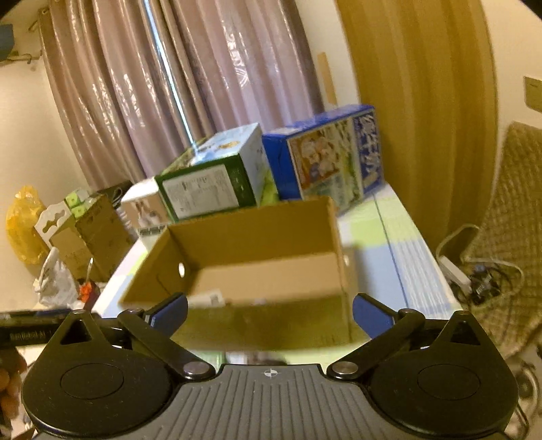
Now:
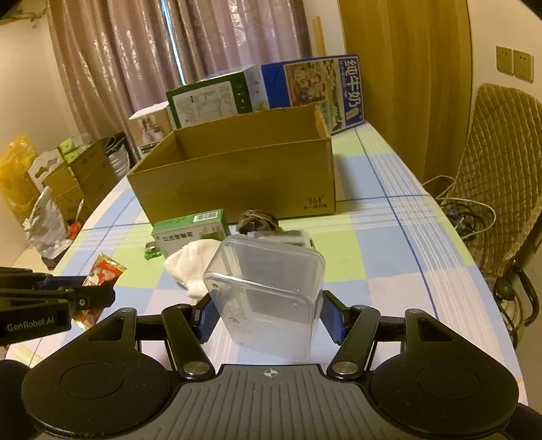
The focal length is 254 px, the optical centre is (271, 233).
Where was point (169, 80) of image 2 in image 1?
[172, 126]
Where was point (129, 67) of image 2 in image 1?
[130, 113]
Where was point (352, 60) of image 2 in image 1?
[368, 114]
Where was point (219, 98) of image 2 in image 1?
[214, 185]
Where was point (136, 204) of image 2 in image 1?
hidden
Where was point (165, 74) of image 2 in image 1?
[168, 120]
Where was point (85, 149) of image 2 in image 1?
[91, 205]
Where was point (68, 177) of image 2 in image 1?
[75, 237]
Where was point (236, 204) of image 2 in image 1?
[239, 342]
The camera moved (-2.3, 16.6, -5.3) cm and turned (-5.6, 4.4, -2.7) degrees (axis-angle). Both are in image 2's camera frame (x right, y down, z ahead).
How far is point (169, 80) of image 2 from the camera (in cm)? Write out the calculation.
Match in image 1: (172, 126)
Lens distortion: too large to triangulate
Estimated depth ≈ 132.4 cm
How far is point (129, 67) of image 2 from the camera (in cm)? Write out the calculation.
Match in image 1: (130, 113)
Lens distortion: too large to triangulate
Estimated depth ≈ 122.3 cm
